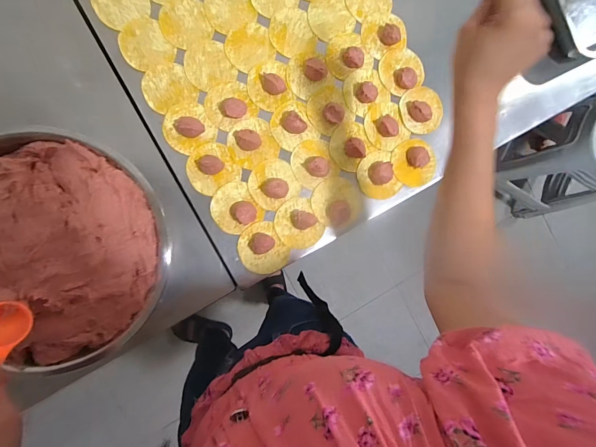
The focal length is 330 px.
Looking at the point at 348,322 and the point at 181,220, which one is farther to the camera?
the point at 348,322

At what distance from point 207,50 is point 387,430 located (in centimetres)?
55.8

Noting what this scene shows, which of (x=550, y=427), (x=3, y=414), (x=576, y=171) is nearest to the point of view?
(x=550, y=427)

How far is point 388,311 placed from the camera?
4.540 feet

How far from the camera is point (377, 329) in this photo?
1399 millimetres

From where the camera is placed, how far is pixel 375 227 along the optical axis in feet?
4.53

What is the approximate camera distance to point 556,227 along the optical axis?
175.7 centimetres

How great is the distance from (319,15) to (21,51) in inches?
18.07

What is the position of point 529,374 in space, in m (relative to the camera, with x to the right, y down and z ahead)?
(0.163, 0.107, 0.233)

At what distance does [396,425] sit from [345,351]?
0.767ft

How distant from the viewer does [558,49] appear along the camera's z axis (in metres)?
0.62

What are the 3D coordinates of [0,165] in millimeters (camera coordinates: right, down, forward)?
(-317, -62, 353)

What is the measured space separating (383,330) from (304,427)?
4.102ft

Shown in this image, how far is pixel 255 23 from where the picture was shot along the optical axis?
0.54 m

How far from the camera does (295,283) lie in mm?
1333

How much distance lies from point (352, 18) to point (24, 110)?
538mm

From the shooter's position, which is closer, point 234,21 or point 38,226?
point 38,226

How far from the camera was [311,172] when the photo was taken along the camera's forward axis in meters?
0.55

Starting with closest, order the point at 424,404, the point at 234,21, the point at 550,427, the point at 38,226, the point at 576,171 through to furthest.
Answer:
the point at 550,427
the point at 424,404
the point at 38,226
the point at 234,21
the point at 576,171

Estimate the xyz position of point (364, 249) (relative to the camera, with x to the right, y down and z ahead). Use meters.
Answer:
(0.280, 0.109, 1.402)

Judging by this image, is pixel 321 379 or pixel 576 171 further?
pixel 576 171

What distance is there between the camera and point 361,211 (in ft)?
1.87

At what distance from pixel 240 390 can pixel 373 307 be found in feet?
3.66
